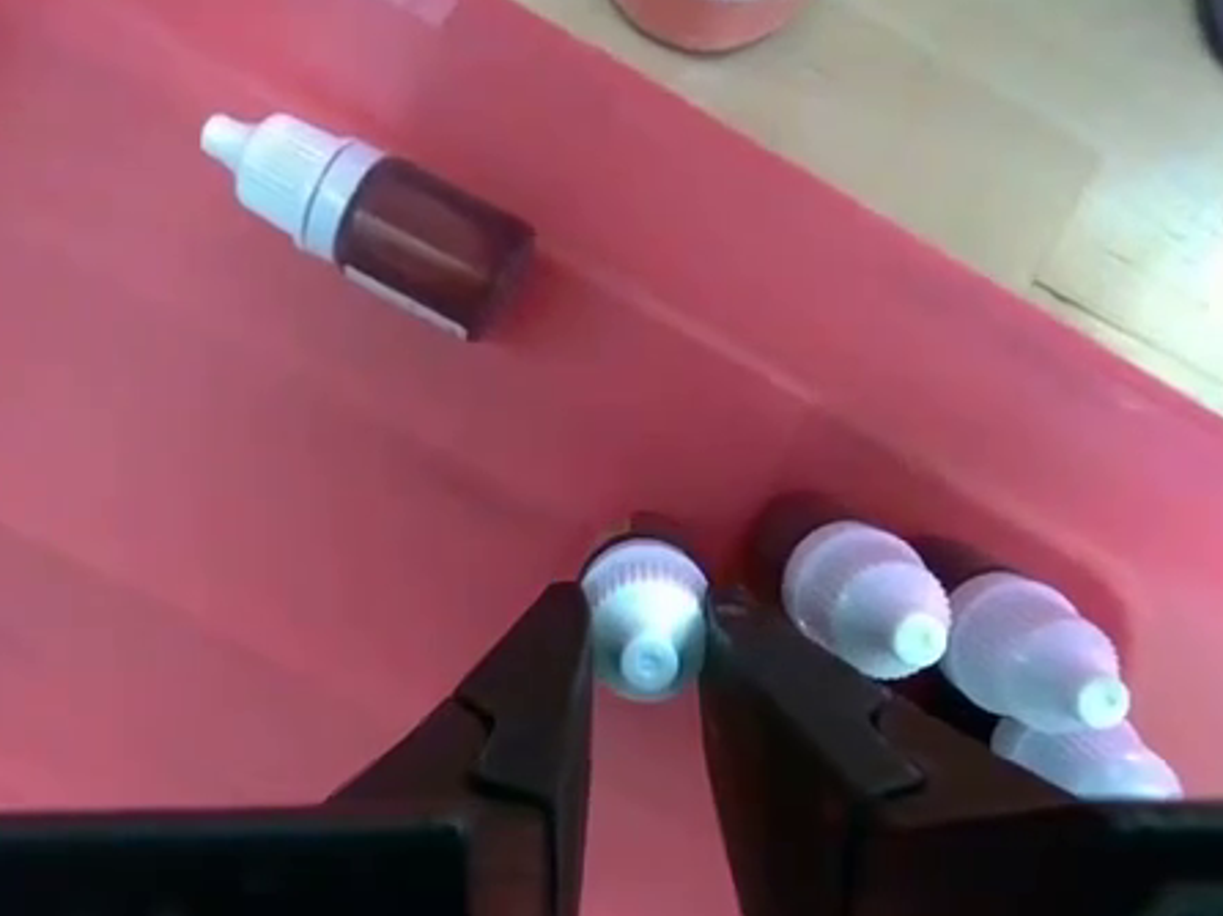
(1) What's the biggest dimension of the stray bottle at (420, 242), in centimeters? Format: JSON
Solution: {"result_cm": 5.0}
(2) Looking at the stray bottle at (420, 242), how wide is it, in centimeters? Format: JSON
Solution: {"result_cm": 1.7}
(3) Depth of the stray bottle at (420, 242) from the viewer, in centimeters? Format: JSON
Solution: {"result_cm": 12.4}
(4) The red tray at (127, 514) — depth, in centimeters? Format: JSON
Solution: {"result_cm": 14.5}
